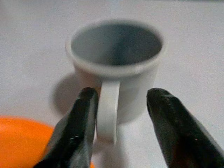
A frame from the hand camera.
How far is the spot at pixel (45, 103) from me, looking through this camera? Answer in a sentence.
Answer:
In this image, the depth of the spot at pixel (45, 103) is roughly 6.5in.
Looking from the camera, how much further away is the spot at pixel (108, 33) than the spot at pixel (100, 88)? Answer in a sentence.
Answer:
From the viewpoint, the spot at pixel (108, 33) is farther than the spot at pixel (100, 88) by approximately 1.7in.
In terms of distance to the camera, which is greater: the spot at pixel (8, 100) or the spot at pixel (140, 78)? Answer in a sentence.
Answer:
Between the spot at pixel (8, 100) and the spot at pixel (140, 78), the greater distance from the camera belongs to the spot at pixel (8, 100).
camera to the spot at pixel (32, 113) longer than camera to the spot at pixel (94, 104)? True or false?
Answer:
true
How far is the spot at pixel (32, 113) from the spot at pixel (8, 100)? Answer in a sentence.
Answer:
The distance separating the spot at pixel (32, 113) and the spot at pixel (8, 100) is roughly 1.6in.
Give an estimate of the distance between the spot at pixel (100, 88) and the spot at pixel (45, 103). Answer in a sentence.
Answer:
The spot at pixel (100, 88) and the spot at pixel (45, 103) are 3.7in apart.
